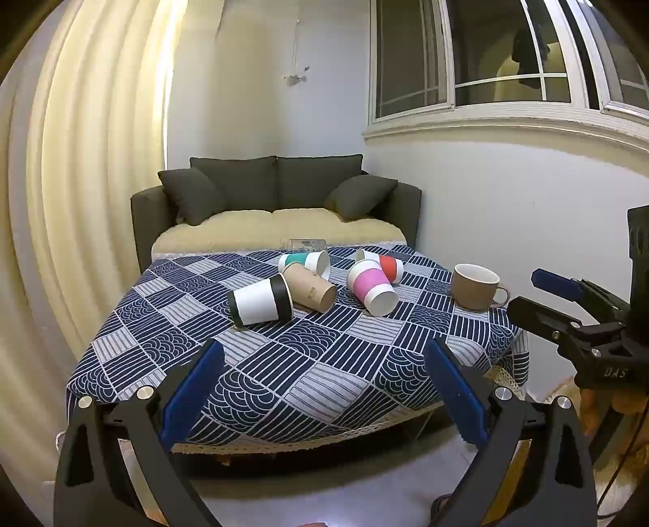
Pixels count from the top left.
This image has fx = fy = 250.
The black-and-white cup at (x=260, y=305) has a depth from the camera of 0.35 m.
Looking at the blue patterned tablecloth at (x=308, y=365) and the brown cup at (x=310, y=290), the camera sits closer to the blue patterned tablecloth.
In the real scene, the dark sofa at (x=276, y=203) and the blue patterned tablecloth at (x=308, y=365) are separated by 1.28 m, point to point.
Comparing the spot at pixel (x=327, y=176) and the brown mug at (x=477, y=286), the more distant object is the spot at pixel (x=327, y=176).
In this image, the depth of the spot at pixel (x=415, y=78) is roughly 0.95 m.
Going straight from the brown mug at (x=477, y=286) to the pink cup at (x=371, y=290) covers 0.20 m.
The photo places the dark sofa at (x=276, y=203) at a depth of 1.44 m.
